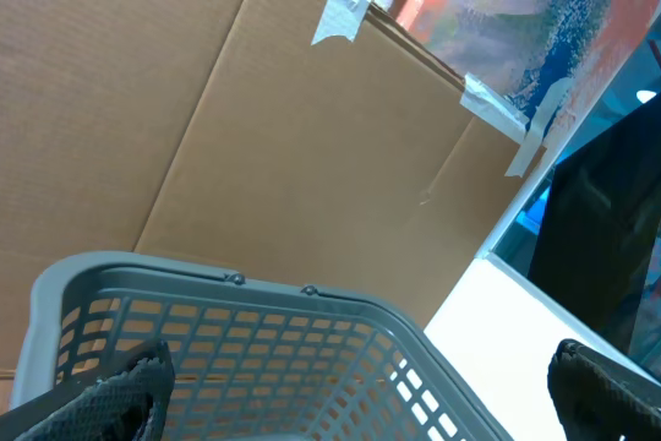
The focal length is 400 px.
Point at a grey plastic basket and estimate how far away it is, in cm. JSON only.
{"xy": [305, 365], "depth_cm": 54.1}
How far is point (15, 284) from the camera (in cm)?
41.0
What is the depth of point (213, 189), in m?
0.47
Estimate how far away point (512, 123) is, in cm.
66.2
